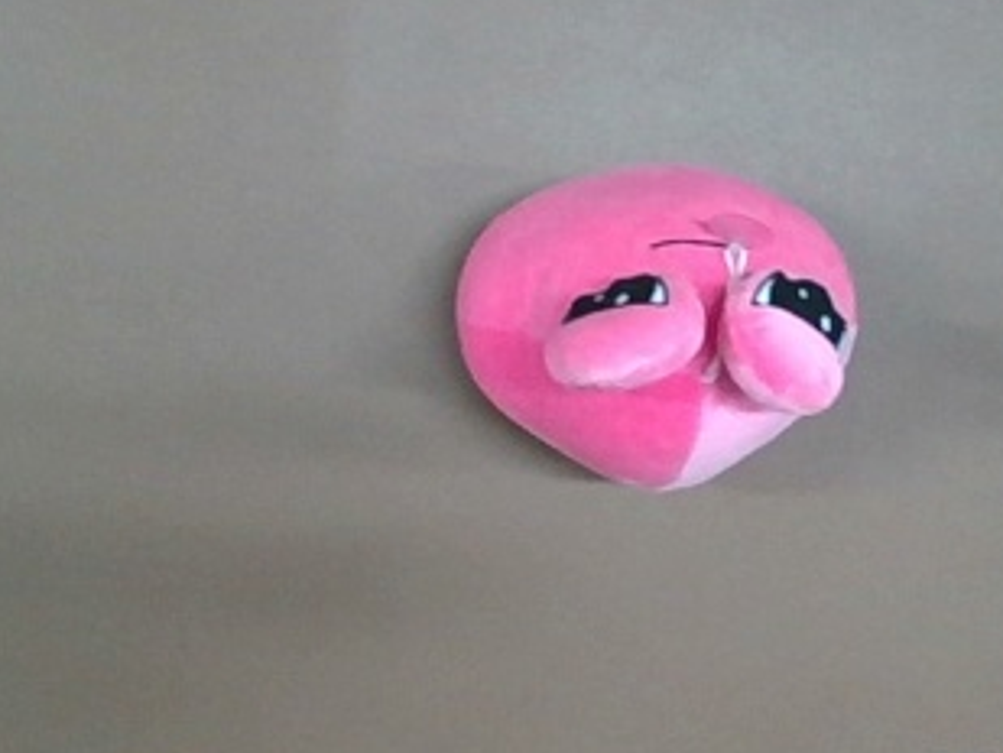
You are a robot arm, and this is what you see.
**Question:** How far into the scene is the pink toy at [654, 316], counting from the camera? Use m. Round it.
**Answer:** 0.47 m

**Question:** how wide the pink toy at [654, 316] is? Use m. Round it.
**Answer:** 0.16 m

